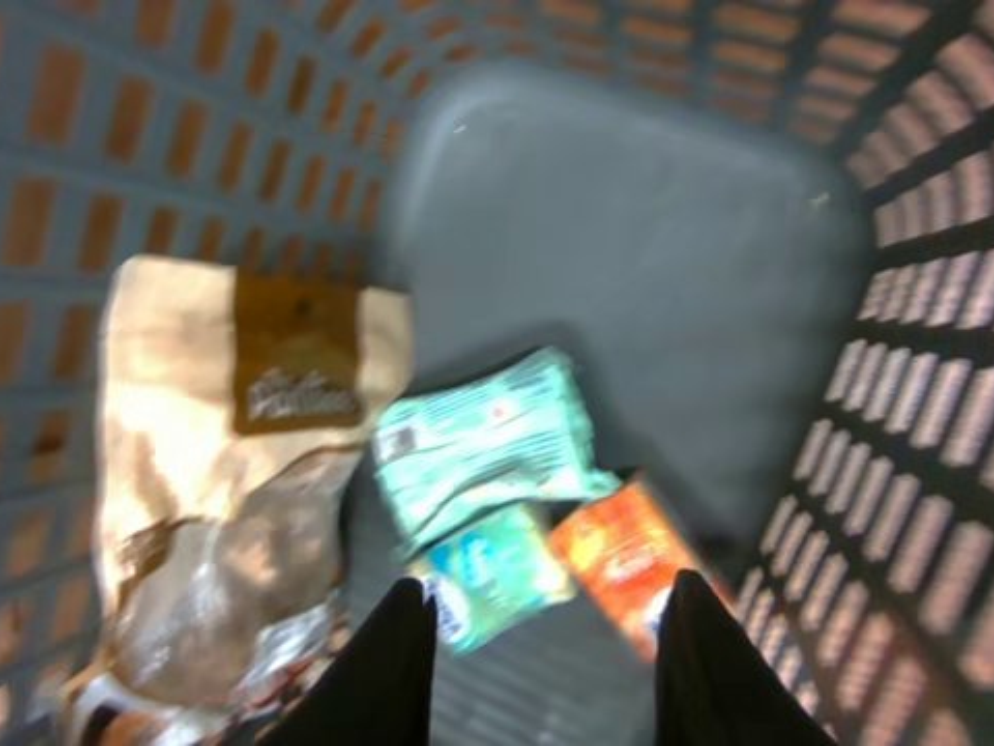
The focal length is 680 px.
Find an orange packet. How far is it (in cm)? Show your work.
Pixel: (618, 546)
Opposite edges: (596, 599), (678, 532)
Apparent span = sqrt((678 - 596)^2 + (599 - 532)^2) = 106 px
Real span ≈ 5.1 cm
Distance = focal length * real span / apparent span = 680 * 5.1 / 106 = 32.7 cm
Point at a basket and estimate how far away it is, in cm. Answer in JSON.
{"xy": [94, 131], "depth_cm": 19.2}
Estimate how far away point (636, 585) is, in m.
0.309
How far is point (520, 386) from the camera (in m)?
0.312
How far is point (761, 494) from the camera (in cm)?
31.6
